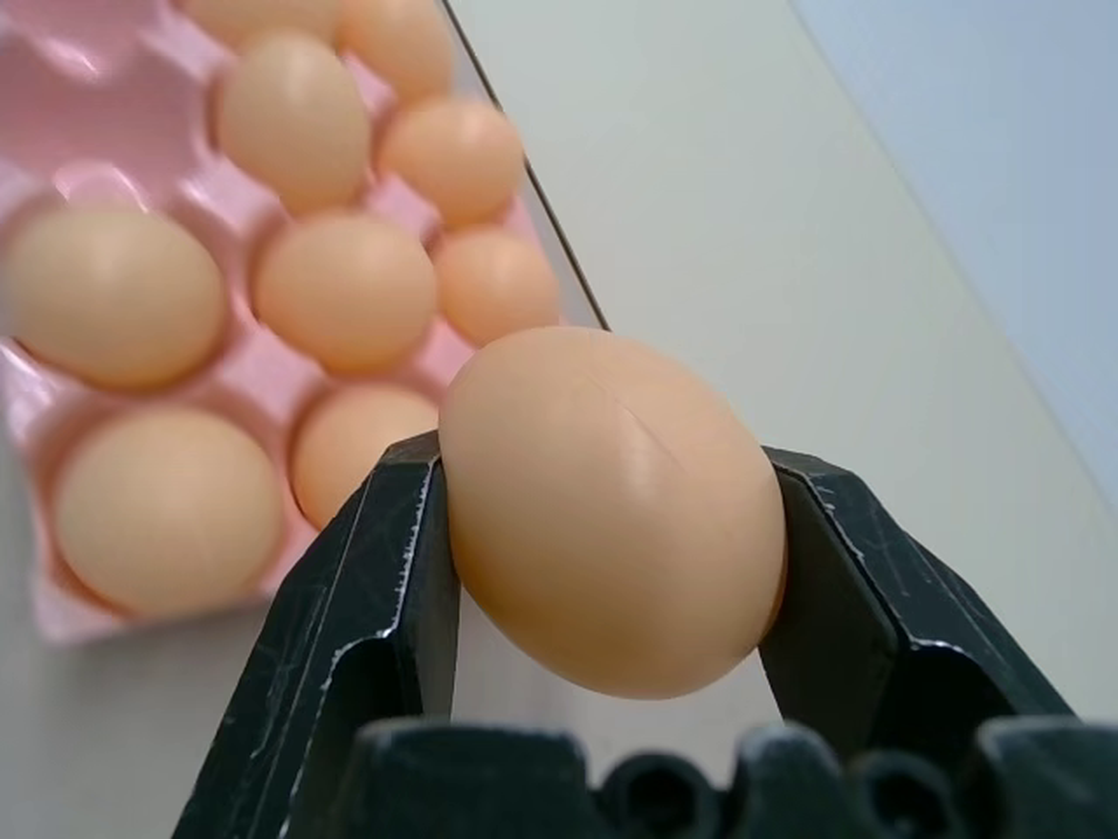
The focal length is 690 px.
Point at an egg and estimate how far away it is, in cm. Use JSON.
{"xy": [615, 502], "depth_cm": 7.4}
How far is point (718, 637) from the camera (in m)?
0.075
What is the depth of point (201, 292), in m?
0.148
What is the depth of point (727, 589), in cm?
7.4
